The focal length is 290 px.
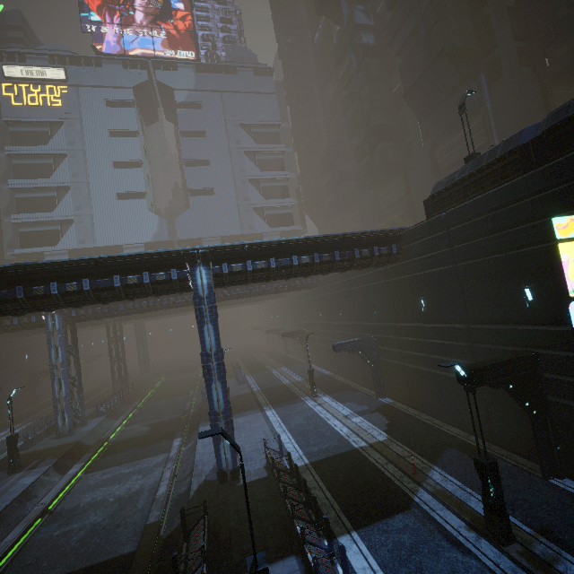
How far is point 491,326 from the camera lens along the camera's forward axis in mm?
13445

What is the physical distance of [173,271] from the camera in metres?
14.9

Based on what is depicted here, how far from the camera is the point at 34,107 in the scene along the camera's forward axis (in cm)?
5047

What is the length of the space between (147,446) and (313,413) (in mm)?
13977

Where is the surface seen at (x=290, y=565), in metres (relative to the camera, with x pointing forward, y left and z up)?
(9.34, -0.10, -9.06)

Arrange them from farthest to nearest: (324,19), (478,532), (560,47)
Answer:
(324,19), (560,47), (478,532)

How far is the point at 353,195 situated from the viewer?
162ft

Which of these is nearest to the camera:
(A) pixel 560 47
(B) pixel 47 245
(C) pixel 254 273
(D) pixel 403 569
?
(D) pixel 403 569

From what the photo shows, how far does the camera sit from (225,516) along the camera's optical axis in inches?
478

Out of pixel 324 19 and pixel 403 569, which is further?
pixel 324 19

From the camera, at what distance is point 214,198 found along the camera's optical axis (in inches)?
2222

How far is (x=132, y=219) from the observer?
52.4 metres

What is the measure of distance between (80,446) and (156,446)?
6748mm

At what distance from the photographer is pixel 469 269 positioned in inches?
555

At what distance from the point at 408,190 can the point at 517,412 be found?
3159 centimetres

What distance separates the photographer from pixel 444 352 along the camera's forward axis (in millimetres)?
16375

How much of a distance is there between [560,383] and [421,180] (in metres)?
31.1

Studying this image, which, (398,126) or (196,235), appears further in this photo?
(196,235)

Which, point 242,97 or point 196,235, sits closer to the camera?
point 196,235

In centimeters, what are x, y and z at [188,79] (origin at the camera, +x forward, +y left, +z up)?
(5781, 1978, 4182)

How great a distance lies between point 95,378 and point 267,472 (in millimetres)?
60319

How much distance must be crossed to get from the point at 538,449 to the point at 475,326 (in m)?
5.33

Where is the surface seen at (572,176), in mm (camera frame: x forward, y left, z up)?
(9789, -9743, 3778)
